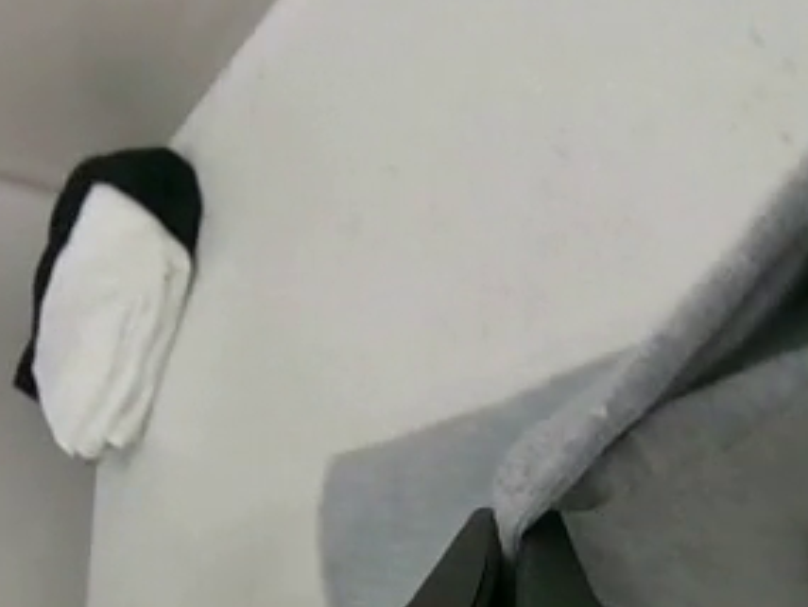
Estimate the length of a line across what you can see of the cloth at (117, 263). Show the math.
Real size ≈ 22.2 cm
Endpoints: (68, 451), (147, 149)
Size in the image = √((147 − 68)² + (451 − 149)²) = 312 px
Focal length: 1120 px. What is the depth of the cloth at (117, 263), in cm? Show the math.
Depth = focal length × real size / size in the image = 1120 × 22.2 / 312 = 79.7 cm
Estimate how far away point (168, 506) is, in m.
0.721
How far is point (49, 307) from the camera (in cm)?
82.1
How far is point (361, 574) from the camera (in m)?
0.497
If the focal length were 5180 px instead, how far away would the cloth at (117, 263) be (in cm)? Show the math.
Depth = focal length × real size / size in the image = 5180 × 22.2 / 312 = 368.6 cm
